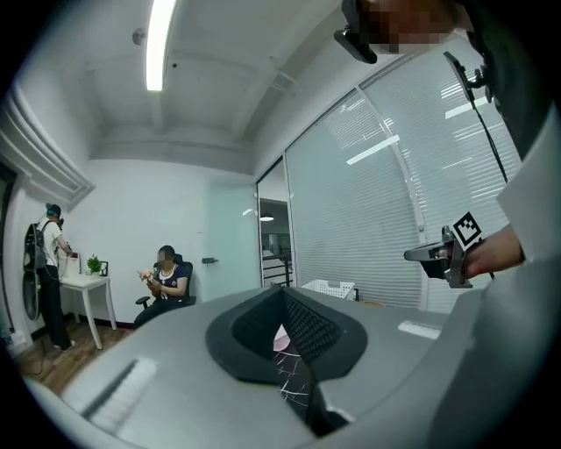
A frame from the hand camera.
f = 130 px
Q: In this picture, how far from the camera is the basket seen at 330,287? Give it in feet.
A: around 2.5 ft
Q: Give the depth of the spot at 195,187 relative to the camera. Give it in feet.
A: around 6.2 ft
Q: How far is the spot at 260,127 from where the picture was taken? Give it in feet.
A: around 8.1 ft
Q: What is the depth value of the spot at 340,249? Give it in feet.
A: around 3.2 ft
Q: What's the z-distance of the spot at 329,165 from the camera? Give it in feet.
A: around 3.6 ft
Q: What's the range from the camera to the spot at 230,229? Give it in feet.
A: around 6.8 ft
